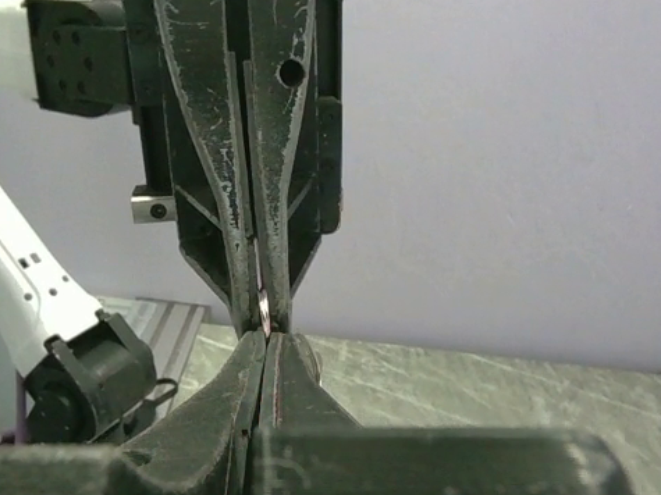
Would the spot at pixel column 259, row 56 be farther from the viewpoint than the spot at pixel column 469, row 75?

no

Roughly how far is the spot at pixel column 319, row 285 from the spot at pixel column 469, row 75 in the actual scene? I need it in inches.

approx. 11.5 inches

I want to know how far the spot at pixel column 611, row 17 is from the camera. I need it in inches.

approx. 24.4 inches

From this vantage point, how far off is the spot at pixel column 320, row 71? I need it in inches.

approx. 8.7 inches

